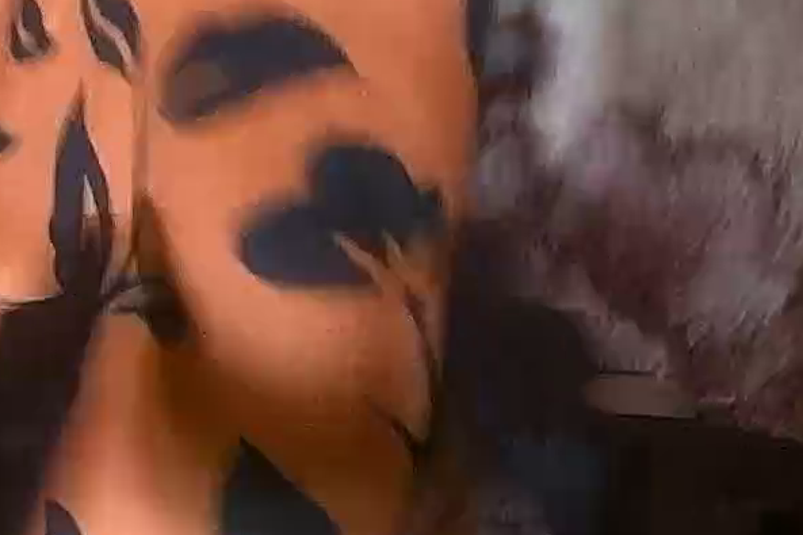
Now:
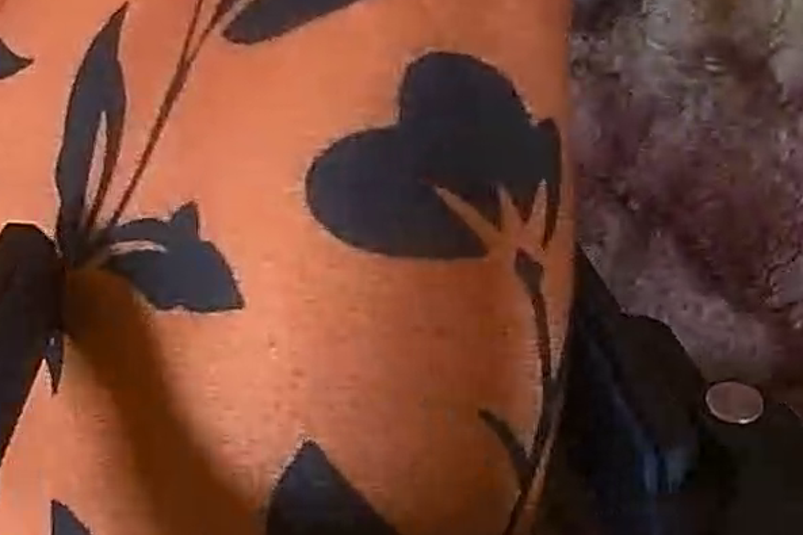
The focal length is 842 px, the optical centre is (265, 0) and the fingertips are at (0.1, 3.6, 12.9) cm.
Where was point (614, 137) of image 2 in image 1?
[534, 187]
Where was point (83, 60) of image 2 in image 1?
[60, 138]
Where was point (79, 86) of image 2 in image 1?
[61, 161]
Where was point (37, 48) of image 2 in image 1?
[23, 127]
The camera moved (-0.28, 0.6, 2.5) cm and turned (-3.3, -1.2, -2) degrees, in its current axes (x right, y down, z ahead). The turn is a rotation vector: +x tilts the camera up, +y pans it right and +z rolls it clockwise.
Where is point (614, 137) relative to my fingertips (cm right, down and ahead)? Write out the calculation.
In image 1: (534, 187)
Lens distortion: too large to triangulate
Estimated depth ~ 11.3 cm
Right of the camera ~ 5.0 cm
Down from the camera ~ 2.0 cm
Offset = (right, down, depth) - fingertips = (5.0, 2.0, 11.3) - (0.1, 3.6, 12.9) = (4.9, -1.6, -1.6) cm
Is that point where the fingertips would close? no
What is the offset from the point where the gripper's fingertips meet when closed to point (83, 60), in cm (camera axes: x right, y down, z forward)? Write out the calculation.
In image 1: (60, 138)
Lens distortion: too large to triangulate
Estimated depth ~ 12.4 cm
Right of the camera = (x - centre x) * depth / focal length = (83 - 265) * 12.4 / 842 = -2.7 cm
Down from the camera = (y - centre y) * depth / focal length = (60 - 0) * 12.4 / 842 = 0.9 cm
Offset = (right, down, depth) - fingertips = (-2.7, 0.9, 12.4) - (0.1, 3.6, 12.9) = (-2.8, -2.7, -0.5) cm
Is that point where the fingertips would close? no
